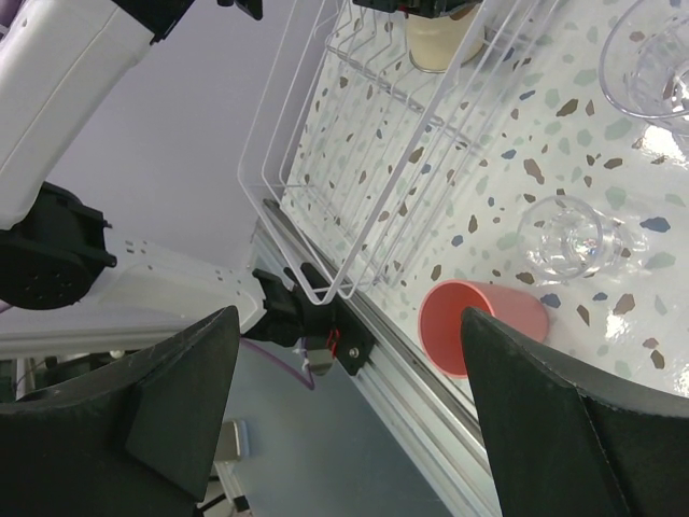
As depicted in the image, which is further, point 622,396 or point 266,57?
point 266,57

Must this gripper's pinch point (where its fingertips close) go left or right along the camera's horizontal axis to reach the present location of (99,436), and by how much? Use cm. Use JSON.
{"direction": "left", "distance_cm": 3.9}

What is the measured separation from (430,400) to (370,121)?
14.77 inches

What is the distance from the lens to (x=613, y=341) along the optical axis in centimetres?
34.3

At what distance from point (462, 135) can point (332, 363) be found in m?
0.365

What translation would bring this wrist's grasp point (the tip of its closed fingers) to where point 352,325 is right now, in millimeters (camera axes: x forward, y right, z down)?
(437, 1, 66)

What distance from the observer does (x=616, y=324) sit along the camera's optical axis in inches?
13.42

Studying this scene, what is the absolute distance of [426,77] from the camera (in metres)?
0.509

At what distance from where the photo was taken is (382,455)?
0.540 metres

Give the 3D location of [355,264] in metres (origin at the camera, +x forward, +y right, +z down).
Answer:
(0.600, 0.004, -0.001)

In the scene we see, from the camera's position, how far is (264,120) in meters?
0.726

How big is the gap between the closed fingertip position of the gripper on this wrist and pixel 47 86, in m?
0.244

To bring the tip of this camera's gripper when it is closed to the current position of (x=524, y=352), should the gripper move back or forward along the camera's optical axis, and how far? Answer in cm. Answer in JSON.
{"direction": "back", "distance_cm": 5.1}

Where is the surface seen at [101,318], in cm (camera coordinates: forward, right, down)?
(76.2, -45.6, 9.7)

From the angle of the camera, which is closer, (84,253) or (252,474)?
(84,253)

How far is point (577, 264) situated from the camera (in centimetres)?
36.5

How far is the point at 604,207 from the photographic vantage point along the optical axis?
1.153ft

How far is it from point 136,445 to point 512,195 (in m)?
0.406

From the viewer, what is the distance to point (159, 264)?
1.339 feet

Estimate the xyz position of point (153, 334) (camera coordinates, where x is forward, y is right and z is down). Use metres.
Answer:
(0.818, -0.388, 0.135)

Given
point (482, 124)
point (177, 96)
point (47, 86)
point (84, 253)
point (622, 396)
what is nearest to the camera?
point (622, 396)

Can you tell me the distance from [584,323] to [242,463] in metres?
0.731

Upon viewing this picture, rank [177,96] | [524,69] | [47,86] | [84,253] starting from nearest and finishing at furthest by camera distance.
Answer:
[47,86]
[84,253]
[524,69]
[177,96]

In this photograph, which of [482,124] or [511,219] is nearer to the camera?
[511,219]

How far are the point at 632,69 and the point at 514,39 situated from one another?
0.123m

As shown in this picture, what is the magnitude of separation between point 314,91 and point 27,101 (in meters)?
0.503

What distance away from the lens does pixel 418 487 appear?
49.2 centimetres
